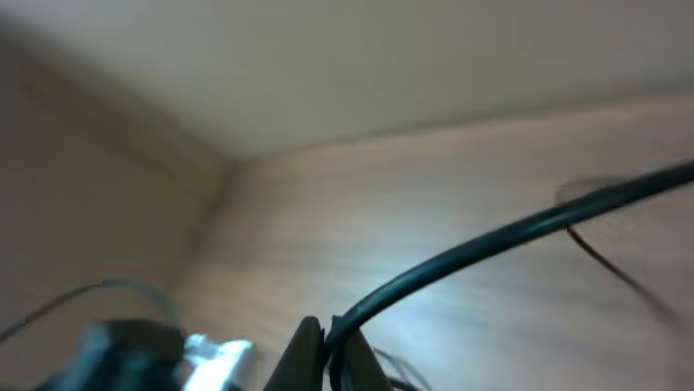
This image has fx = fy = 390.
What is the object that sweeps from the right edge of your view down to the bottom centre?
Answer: It is a thick black cable.
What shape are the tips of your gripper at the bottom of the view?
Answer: Pointed and roughly triangular
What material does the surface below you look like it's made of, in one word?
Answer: Wood
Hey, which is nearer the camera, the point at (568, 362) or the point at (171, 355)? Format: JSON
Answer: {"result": "point at (171, 355)"}
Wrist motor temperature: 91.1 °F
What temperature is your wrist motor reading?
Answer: 91.1 °F
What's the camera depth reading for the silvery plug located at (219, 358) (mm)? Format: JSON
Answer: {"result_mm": 359}
